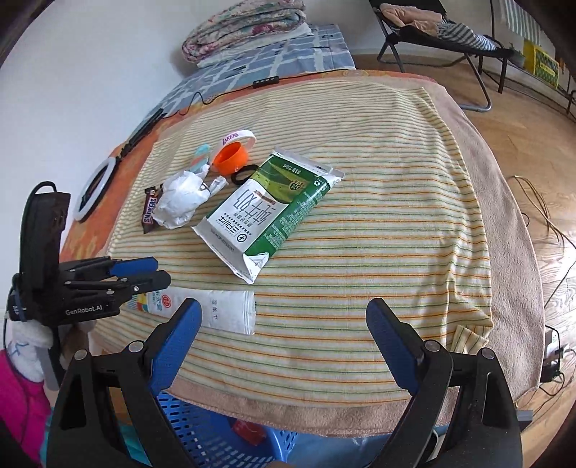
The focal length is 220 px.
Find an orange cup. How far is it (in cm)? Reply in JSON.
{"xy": [230, 158], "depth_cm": 25.8}
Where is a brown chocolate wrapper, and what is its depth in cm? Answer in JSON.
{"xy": [153, 194], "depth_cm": 31.6}
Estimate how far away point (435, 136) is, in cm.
22.6
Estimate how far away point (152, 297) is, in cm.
21.2
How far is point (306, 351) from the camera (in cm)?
16.8
